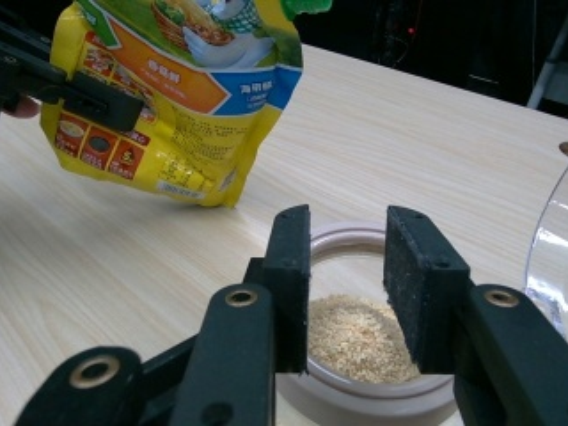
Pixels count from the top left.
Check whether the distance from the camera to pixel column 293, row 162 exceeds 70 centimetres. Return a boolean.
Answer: false
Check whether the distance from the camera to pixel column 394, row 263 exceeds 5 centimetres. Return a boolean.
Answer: true
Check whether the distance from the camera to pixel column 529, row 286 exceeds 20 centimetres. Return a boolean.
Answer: false
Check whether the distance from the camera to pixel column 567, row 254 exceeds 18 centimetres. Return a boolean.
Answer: false
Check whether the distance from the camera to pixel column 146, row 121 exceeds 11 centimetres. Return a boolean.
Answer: true
